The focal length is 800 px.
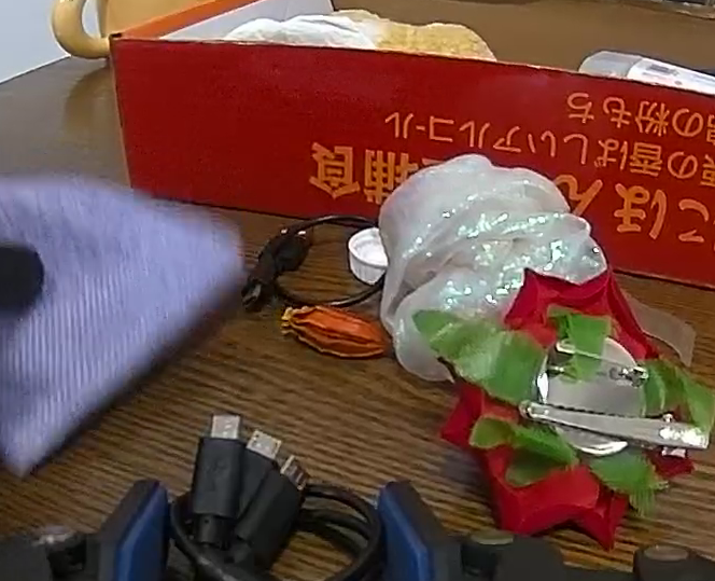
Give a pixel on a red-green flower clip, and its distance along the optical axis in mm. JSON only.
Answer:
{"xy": [574, 418], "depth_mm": 162}

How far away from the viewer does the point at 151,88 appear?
304mm

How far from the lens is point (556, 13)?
44.9 centimetres

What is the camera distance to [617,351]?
0.172m

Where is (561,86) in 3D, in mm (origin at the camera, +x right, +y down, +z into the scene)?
(67, -66, 250)

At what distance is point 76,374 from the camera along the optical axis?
7.74 inches

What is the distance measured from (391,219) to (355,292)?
47mm

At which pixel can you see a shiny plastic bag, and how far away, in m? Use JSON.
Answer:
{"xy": [477, 224], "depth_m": 0.202}

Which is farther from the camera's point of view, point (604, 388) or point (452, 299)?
point (452, 299)

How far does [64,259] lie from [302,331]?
0.071m

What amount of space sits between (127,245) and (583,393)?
4.94 inches

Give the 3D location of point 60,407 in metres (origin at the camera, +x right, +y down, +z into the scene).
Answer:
(-0.075, 0.030, 0.192)

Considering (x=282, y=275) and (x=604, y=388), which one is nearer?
(x=604, y=388)

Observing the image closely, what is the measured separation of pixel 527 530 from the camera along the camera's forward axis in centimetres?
16.4

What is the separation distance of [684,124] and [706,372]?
7.9 centimetres

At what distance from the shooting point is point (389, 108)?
275 millimetres

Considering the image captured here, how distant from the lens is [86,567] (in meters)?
0.096

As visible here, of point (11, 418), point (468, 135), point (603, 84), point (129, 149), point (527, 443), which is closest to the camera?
point (527, 443)

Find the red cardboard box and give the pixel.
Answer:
(546, 160)

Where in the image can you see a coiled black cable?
(272, 558)

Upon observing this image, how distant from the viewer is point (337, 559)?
14.8cm
